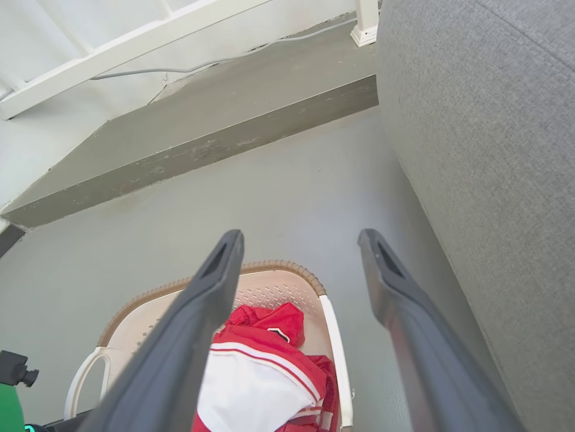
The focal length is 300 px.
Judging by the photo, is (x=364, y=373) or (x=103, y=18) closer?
(x=364, y=373)

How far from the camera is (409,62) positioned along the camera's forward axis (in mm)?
268

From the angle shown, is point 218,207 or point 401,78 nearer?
point 401,78

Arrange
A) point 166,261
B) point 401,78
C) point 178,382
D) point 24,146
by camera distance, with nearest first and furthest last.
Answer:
point 178,382, point 401,78, point 166,261, point 24,146

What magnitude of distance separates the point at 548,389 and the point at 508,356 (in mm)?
39

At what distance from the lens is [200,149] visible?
651 mm

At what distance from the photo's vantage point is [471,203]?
212mm

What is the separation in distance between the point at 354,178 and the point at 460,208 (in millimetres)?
308

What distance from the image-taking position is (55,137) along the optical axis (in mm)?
750

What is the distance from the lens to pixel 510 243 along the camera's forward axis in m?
0.177

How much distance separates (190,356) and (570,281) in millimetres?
178

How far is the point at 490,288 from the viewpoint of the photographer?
212 millimetres

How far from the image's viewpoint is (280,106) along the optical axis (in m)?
0.599

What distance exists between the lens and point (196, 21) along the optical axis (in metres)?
0.561

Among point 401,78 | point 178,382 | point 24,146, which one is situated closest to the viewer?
point 178,382

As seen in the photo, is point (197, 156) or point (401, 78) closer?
point (401, 78)

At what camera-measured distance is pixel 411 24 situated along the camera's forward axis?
25.9 cm

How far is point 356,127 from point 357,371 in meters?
0.446

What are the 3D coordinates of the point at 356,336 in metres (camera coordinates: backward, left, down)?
(-0.388, -0.092, 0.160)

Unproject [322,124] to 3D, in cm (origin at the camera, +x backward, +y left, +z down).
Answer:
(-63.6, -7.6, -19.8)

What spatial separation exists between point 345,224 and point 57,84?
67.8 cm

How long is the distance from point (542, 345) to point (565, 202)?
8.9 centimetres

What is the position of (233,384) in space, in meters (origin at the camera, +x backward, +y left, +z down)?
(-0.324, 0.059, 0.187)
